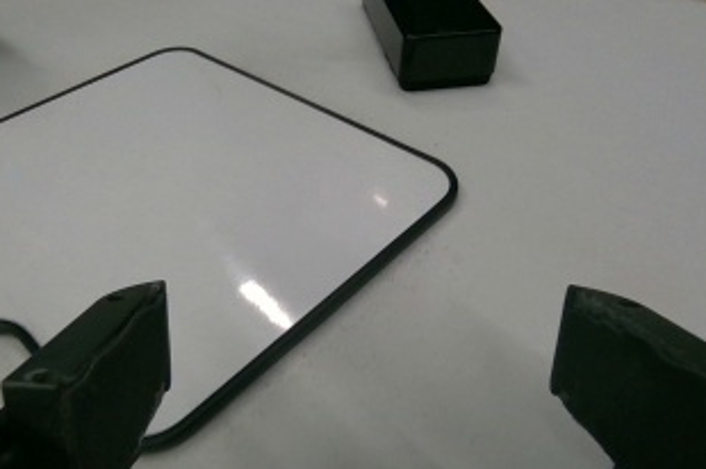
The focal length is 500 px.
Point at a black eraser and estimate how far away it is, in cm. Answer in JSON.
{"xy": [438, 33], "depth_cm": 23.4}
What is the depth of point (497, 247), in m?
0.174
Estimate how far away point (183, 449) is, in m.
0.132
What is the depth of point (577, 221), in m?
0.181
